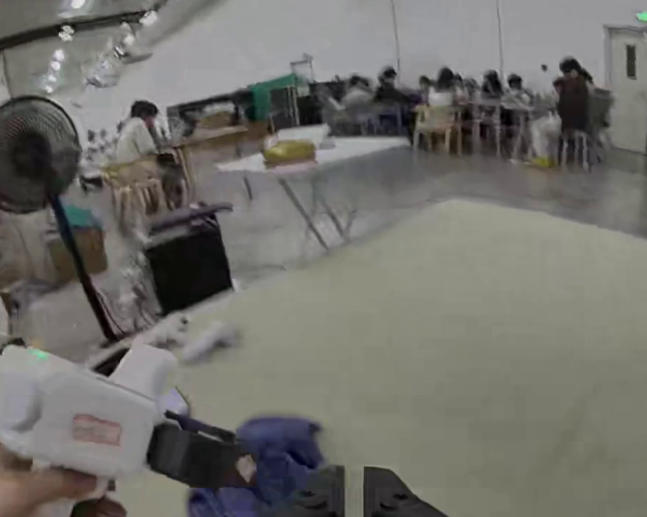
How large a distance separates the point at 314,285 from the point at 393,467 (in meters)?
0.57

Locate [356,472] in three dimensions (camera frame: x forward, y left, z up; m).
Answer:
(0.479, -0.039, -0.272)

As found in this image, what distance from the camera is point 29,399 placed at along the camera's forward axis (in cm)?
20.7

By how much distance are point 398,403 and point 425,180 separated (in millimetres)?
3826

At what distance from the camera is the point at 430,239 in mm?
1196

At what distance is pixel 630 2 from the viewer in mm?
4443

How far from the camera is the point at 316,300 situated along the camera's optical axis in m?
0.94

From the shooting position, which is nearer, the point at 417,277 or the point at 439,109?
the point at 417,277

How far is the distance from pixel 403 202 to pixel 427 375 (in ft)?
9.59

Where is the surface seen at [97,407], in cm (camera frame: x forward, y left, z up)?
(24.0, 15.4, -9.6)

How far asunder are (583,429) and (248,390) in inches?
20.89

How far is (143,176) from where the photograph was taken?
11.590 feet

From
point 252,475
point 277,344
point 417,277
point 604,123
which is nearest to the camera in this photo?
point 252,475

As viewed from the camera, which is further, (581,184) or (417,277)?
(581,184)

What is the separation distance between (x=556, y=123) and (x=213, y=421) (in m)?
4.81

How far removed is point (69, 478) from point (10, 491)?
0.149 feet

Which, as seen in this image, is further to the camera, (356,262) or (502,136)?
(502,136)

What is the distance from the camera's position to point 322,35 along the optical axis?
8.99 metres

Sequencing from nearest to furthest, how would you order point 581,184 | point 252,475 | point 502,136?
point 252,475, point 581,184, point 502,136

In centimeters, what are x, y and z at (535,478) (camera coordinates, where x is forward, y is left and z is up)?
(41.7, -26.2, -26.8)

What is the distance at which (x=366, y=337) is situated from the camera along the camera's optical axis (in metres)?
0.77

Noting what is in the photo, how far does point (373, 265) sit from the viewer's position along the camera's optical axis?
1.08 metres

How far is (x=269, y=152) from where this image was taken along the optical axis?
1.20m
